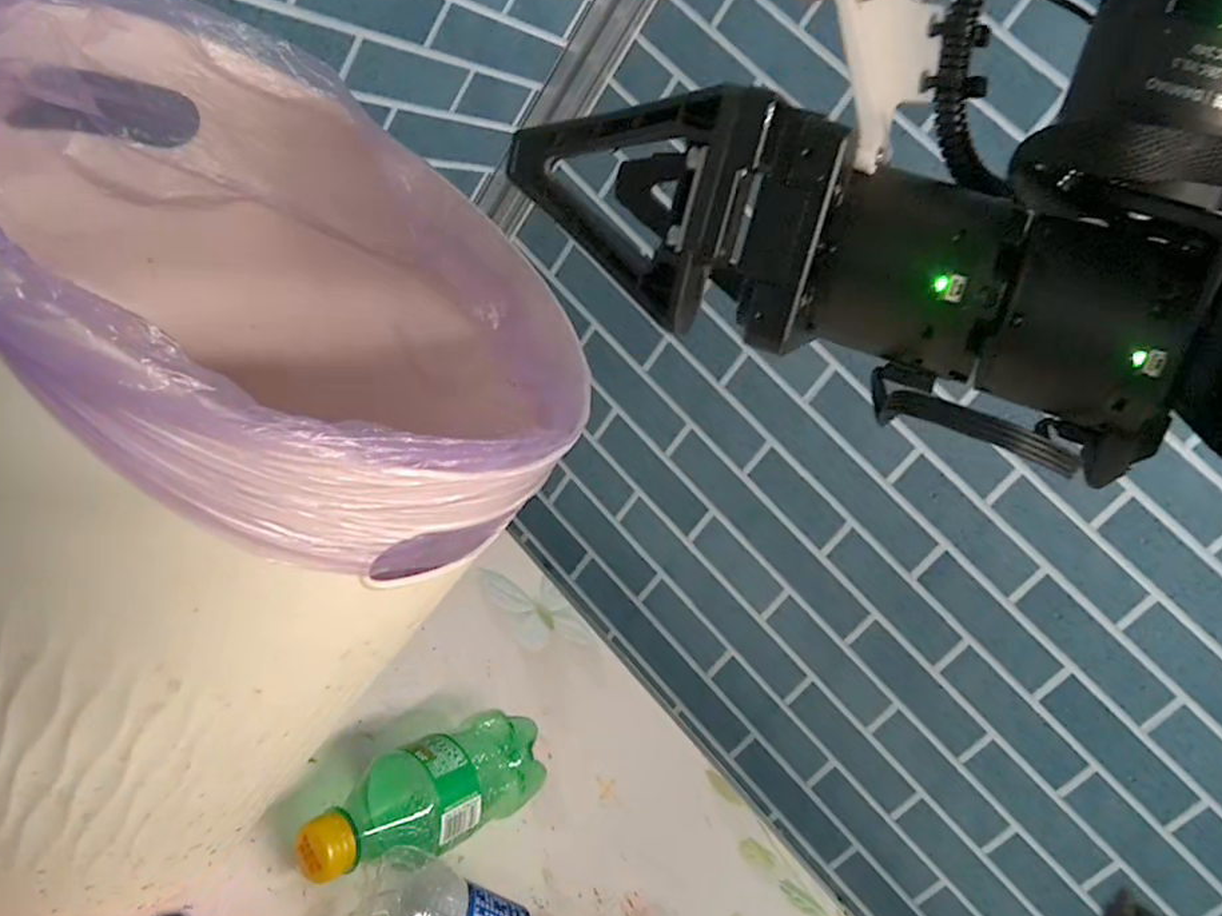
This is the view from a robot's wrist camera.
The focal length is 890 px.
Report the longest visible dimension of the green bottle near (445, 784). A rough figure will do. Say it as you would aloud.
six inches
